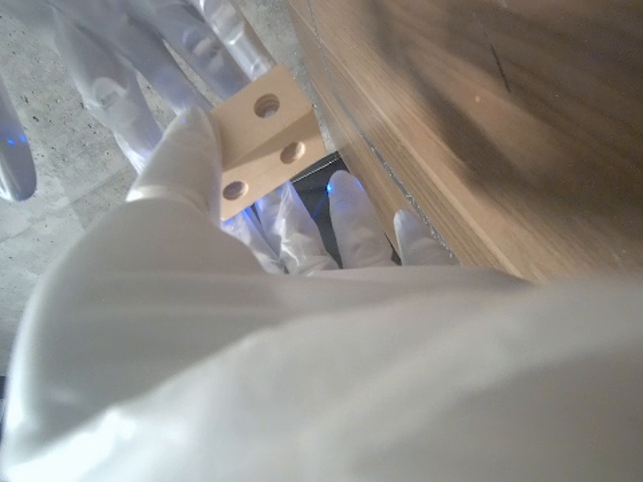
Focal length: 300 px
From where the picture was taken, the spot at pixel 600,90 is about 10 cm away.
The depth at the spot at pixel 600,150 is 11 cm.
As the crow flies, the spot at pixel 600,90 to the spot at pixel 43,125 is 84 cm.
Depth-wise, the spot at pixel 103,129 exceeds the spot at pixel 549,209 by 50 cm.
In this image, the depth of the spot at pixel 247,115 is roughly 13 cm.
The spot at pixel 70,380 is at a depth of 5 cm.
The spot at pixel 43,125 is at a depth of 60 cm.
